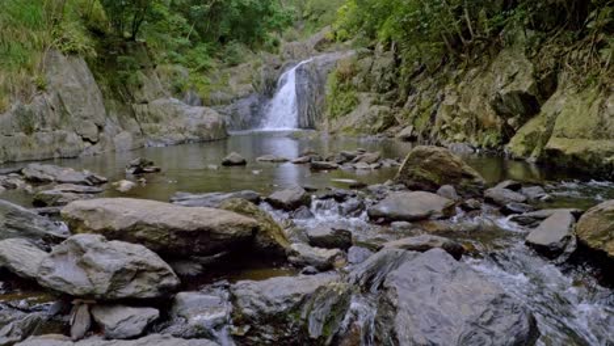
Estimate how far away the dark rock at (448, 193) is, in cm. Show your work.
Opposite edges: (437, 189), (460, 198)
Real span ~ 30.9 cm
Apparent span = sqrt((460 - 437)**2 + (198 - 189)**2) = 25 px
Focal length ~ 490 px
Depth = focal length * real span / apparent span = 490 * 30.9 / 25 = 605.6 cm
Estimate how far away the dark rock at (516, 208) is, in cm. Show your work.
Opposite edges: (500, 209), (533, 207)
Real span ~ 37.1 cm
Apparent span = sqrt((533 - 500)**2 + (209 - 207)**2) = 33 px
Depth = focal length * real span / apparent span = 490 * 37.1 / 33 = 550.9 cm
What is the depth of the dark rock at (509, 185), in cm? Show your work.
Opposite edges: (497, 184), (520, 188)
Real span ~ 32.5 cm
Apparent span = sqrt((520 - 497)**2 + (188 - 184)**2) = 23 px
Depth = focal length * real span / apparent span = 490 * 32.5 / 23 = 692.4 cm
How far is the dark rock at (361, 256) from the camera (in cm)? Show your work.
Opposite edges: (346, 253), (373, 253)
Real span ~ 22.2 cm
Apparent span = 373 - 346 = 27 px
Depth = focal length * real span / apparent span = 490 * 22.2 / 27 = 402.9 cm
